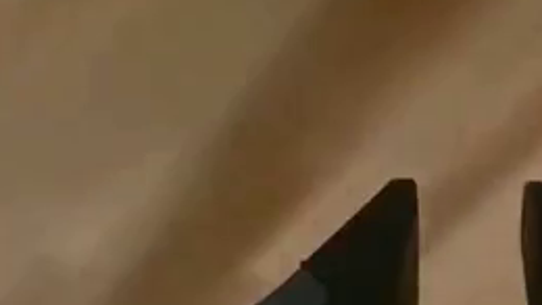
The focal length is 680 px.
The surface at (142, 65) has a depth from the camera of 25 centimeters.
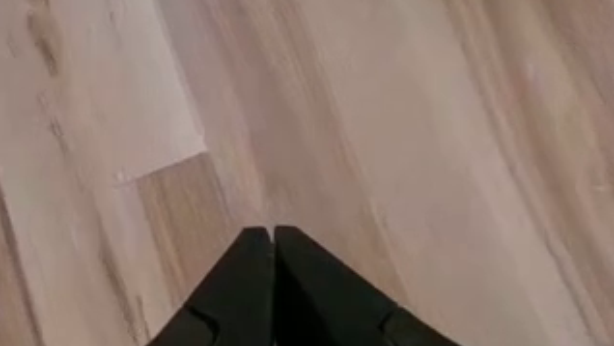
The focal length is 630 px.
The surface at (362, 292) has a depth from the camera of 8 centimeters.
